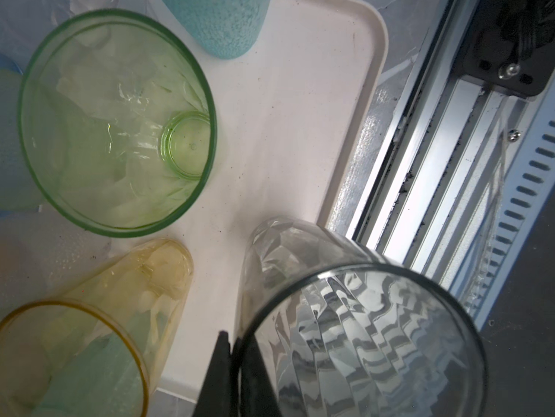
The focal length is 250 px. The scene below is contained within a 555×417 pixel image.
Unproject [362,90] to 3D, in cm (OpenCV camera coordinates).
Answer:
(7.2, -9.6, 23.2)

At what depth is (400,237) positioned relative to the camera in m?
0.266

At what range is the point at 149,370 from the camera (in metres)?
0.115

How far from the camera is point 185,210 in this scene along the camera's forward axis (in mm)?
100

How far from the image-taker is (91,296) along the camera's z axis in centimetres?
11.1

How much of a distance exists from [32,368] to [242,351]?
0.422 feet

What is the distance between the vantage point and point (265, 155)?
23.5cm

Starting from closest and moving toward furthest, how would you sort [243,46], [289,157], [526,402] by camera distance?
[243,46] → [289,157] → [526,402]

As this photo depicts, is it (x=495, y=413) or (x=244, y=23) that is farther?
(x=495, y=413)

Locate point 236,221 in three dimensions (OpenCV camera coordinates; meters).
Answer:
(-0.041, 0.012, 0.243)

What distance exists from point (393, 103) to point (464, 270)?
16.3cm

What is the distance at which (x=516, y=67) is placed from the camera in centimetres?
23.3

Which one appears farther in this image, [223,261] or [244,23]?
[223,261]

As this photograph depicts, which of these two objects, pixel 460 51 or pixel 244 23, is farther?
pixel 460 51

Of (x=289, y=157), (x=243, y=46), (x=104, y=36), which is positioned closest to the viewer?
(x=104, y=36)

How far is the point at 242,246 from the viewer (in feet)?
0.813

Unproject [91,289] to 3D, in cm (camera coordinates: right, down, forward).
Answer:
(-9.5, 3.9, 11.6)

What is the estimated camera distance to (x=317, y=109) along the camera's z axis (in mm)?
232

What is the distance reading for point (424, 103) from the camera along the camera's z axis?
24.6 centimetres

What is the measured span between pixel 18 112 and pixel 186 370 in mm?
270

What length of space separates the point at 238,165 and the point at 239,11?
0.398ft

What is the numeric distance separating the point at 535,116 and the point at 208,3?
28.4 centimetres

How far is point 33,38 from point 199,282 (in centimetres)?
27.2
